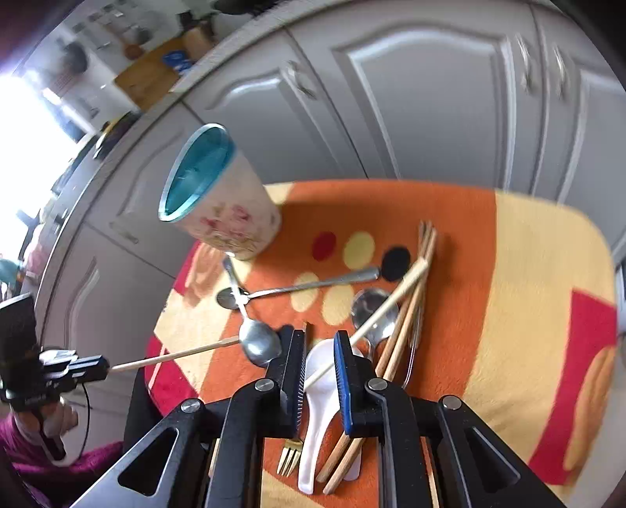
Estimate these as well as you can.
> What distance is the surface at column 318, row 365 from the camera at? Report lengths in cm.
19.2
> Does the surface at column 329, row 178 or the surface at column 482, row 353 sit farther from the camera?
surface at column 329, row 178
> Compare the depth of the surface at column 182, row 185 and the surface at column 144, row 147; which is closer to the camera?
surface at column 182, row 185
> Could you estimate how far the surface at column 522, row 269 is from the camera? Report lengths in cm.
14.7
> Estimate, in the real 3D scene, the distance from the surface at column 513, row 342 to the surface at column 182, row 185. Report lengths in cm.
39.0
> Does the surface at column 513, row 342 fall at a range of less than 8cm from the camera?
No.
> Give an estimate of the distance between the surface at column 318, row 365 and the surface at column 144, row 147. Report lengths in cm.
72.8
